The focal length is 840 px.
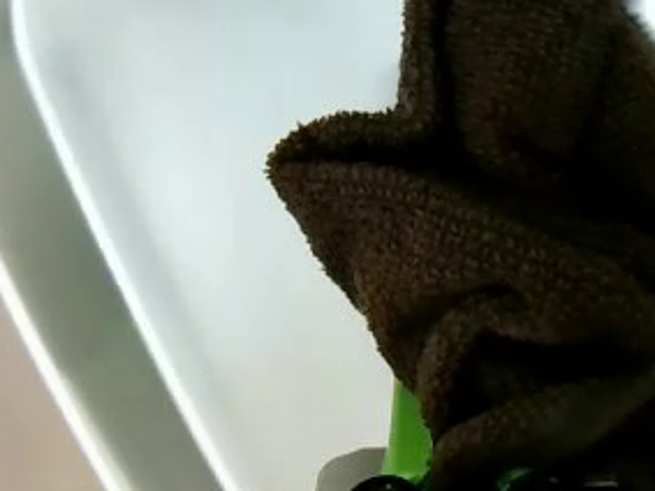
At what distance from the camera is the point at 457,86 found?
0.121 metres

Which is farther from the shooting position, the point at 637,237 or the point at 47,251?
the point at 47,251

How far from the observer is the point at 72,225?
0.218m

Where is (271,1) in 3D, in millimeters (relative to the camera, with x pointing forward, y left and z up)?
(160, 11, 47)

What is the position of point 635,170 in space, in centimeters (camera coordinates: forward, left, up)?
(12.2, -4.7, 1.1)

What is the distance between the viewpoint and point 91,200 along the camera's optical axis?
21.6 centimetres

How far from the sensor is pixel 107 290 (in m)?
0.222

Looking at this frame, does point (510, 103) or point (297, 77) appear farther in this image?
point (297, 77)

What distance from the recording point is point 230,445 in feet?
0.751

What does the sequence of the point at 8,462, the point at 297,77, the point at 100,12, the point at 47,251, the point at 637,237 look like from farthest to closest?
the point at 8,462
the point at 47,251
the point at 100,12
the point at 297,77
the point at 637,237

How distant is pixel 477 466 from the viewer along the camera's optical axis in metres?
0.108

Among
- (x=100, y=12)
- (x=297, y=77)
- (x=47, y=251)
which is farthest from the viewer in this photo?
(x=47, y=251)

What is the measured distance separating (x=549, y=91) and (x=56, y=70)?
134mm

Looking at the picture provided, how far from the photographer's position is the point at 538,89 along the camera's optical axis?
117 millimetres

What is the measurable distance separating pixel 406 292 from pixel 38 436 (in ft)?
0.719

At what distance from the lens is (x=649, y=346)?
0.113m

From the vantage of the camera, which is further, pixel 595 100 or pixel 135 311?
pixel 135 311

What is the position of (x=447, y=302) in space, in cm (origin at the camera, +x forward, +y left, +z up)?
(12.1, -1.7, -0.8)

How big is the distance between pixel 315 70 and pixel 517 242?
64 mm

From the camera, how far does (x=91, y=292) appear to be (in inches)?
8.68

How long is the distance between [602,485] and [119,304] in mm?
154

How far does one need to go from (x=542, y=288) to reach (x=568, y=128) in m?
0.025

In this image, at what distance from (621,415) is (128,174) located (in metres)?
0.135
